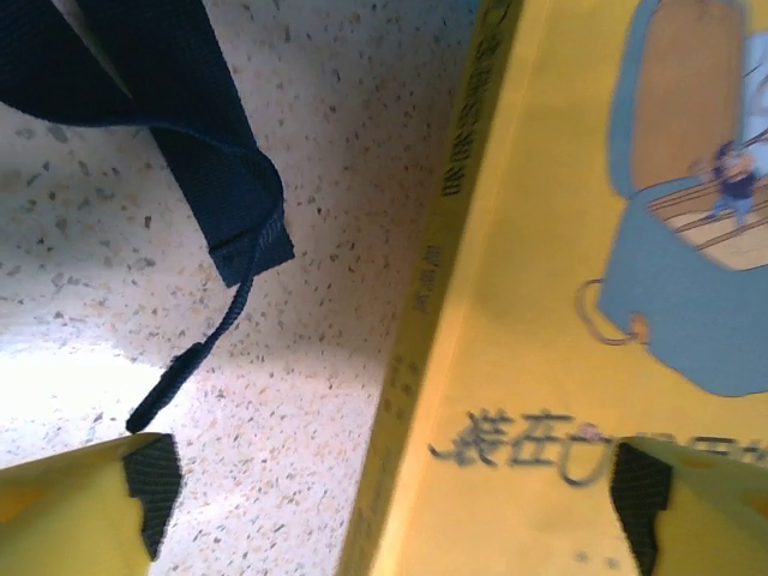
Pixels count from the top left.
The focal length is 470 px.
Operator: how far do the fingers have to go forward to get to the yellow book at (585, 312)
Robot: Approximately 0.031 m
Operator: Before approaching the yellow book at (585, 312), how far must I move horizontally and vertically to be lined up?
Robot: 0.047 m to the right; 0.016 m up
Operator: wrist camera vertical offset from the gripper's centerline to the strap at (161, 47)
Robot: 0.074 m up
Operator: fingertips to the strap at (161, 47), forward component along the gripper's pointing direction only?
Robot: Approximately 0.056 m
